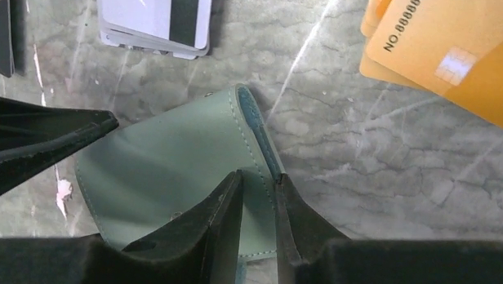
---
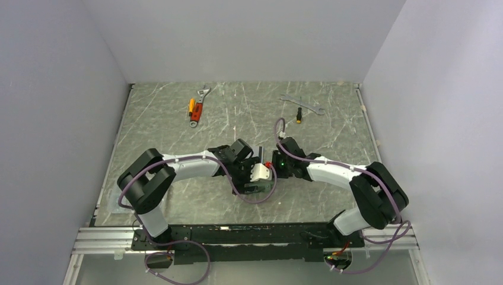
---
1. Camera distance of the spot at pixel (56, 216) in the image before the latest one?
Its depth is about 24.9 cm.
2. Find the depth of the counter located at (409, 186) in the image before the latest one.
I'd say 13.6 cm.
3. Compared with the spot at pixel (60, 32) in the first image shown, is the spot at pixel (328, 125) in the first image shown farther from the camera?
no
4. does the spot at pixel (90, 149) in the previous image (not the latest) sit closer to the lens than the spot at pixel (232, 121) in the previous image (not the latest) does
no
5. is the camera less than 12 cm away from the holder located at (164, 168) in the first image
no
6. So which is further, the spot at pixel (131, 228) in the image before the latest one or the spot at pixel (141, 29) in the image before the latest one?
The spot at pixel (131, 228) in the image before the latest one sits farther back.
